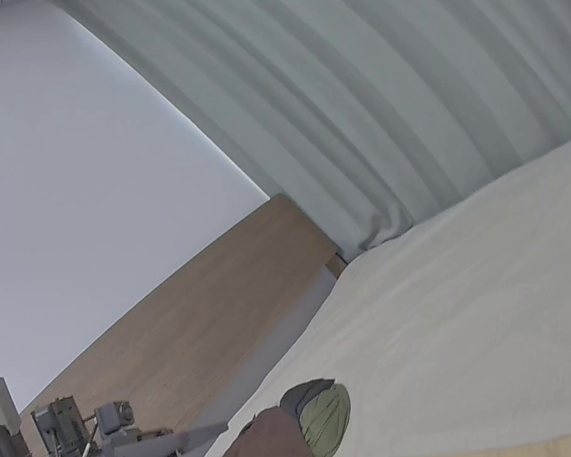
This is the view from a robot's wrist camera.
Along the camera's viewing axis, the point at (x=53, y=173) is 45.9 in out.
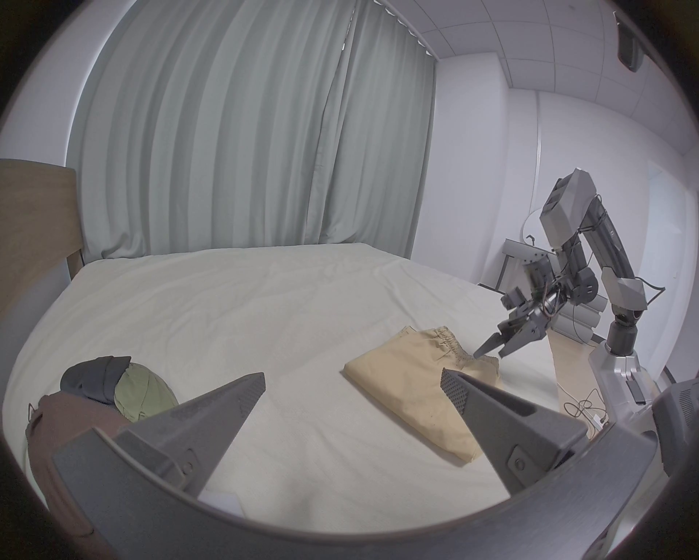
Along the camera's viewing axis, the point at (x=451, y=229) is 76.3 in out.
